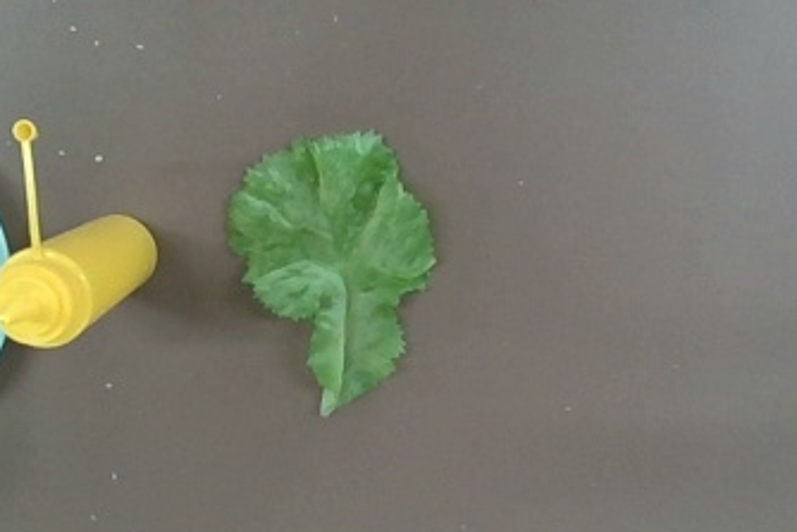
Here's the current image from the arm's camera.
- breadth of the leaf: 10.7 cm
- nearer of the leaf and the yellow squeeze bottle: the yellow squeeze bottle
